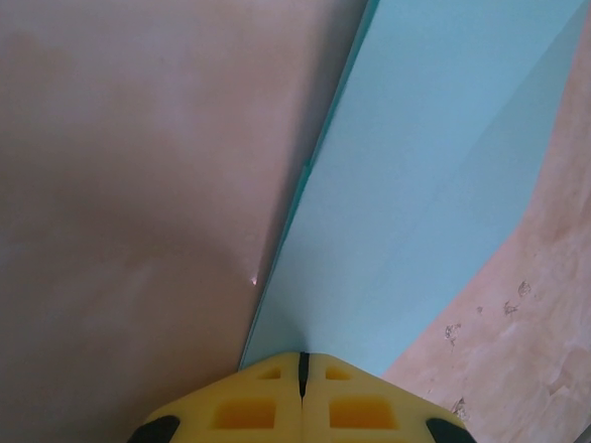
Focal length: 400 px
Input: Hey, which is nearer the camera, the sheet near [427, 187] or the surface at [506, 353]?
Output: The sheet near [427, 187].
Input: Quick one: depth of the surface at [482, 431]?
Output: 16.7 centimeters.
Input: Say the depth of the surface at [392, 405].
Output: 6.7 centimeters.
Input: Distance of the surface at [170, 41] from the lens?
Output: 6.3 centimeters.
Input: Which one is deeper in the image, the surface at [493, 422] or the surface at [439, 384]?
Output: The surface at [493, 422].
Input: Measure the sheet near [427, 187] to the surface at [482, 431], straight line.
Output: 12.7 centimeters.
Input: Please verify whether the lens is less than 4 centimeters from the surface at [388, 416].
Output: No.
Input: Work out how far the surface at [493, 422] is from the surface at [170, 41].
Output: 19.3 centimeters.
